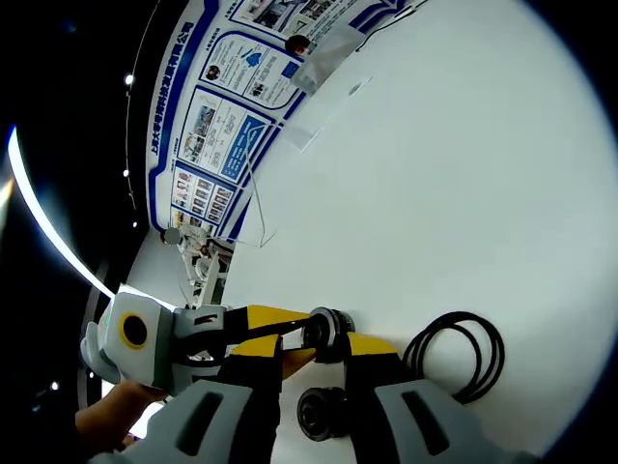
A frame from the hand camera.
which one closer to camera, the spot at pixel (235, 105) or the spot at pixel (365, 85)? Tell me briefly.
The nearer one is the spot at pixel (365, 85).

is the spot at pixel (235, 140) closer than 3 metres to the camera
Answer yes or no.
yes

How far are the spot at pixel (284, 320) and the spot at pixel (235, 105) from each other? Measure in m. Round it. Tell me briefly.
roughly 2.4 metres

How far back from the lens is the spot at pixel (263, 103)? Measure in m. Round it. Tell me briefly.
About 1.8 metres.

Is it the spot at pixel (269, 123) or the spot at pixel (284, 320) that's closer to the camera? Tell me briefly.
The spot at pixel (284, 320) is nearer.

